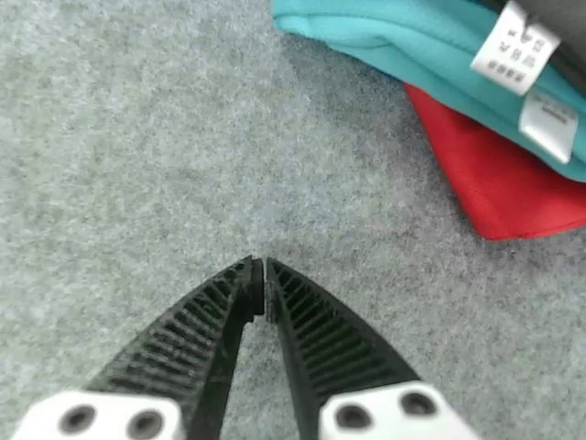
What is the distance between the camera and the point at x=259, y=352? Tell me briefly.
The point at x=259, y=352 sits 13.3 centimeters from the camera.
Which one is deeper in the image, the point at x=480, y=37 or the point at x=88, y=140? Use a full sentence.
Given the point at x=88, y=140 and the point at x=480, y=37, the farther one from the lens is the point at x=88, y=140.
Which one is closer to the lens, the point at x=341, y=74 or the point at x=317, y=297, in this image? Use a full sentence.
When the point at x=341, y=74 and the point at x=317, y=297 are compared by distance to the camera, the closer is the point at x=317, y=297.
